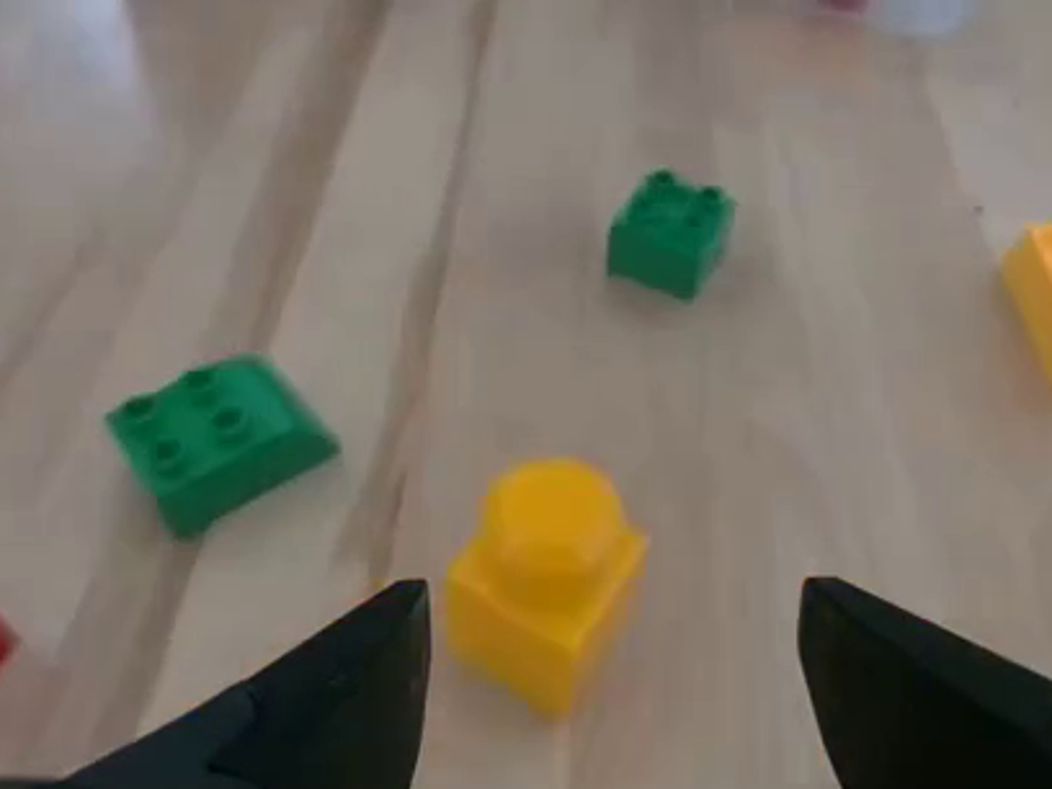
Consider the yellow single-stud block at pixel (547,565). Is the green block at pixel (223,434) to its right or its left in the image?
A) left
B) right
Answer: A) left
To reach the yellow single-stud block at pixel (547,565) in this image, which way should the green block at pixel (223,434) go vertically?
A) up
B) down
Answer: B) down
Given a 2 centimeters finger opening, is the green block at pixel (223,434) too wide?
A) Yes
B) No
Answer: A) Yes
